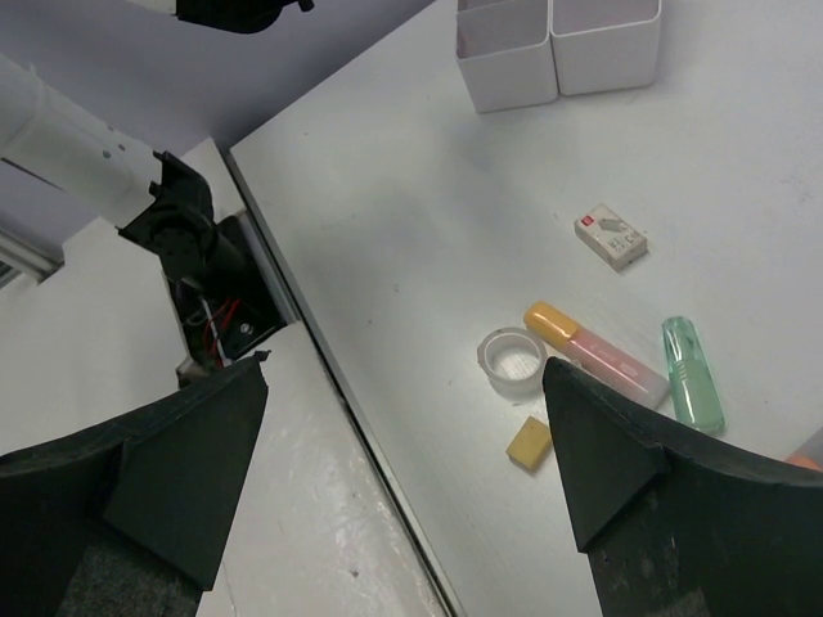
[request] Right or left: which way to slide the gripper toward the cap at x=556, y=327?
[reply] Right
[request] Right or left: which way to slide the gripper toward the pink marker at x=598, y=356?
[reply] Right
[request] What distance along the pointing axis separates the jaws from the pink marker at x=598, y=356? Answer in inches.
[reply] 5.0 in
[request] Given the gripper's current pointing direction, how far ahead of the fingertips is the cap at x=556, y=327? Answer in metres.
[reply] 0.155 m
